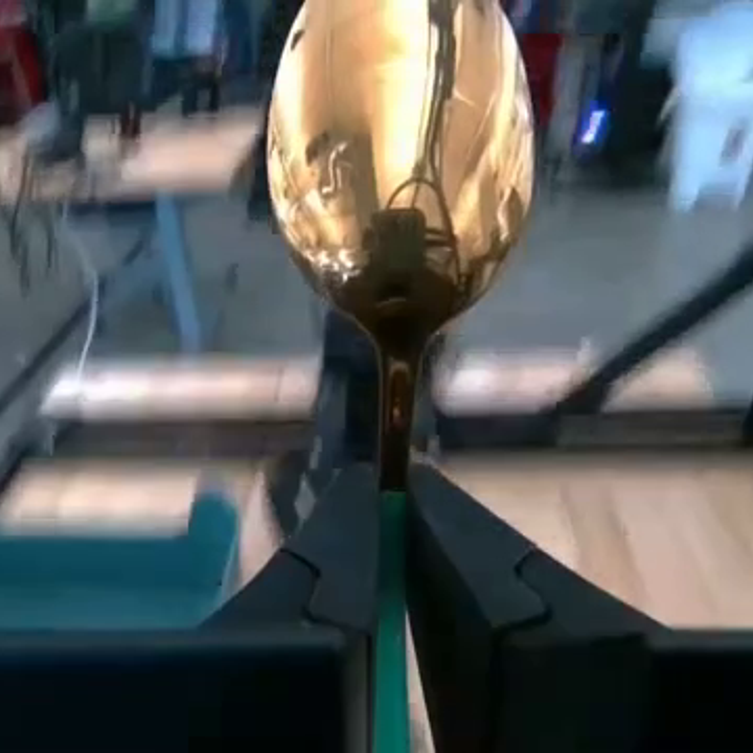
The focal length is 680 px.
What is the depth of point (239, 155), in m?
2.07
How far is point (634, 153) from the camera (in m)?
3.71
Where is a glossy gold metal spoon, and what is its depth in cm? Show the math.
Position in the image: (398, 128)
Endpoints: (291, 245), (511, 245)
Size in the image = 511 − 291 = 220 px
True size ≈ 3.4 cm
Depth = focal length × true size / size in the image = 680 × 3.4 / 220 = 10.5 cm
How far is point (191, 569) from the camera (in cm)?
51.0
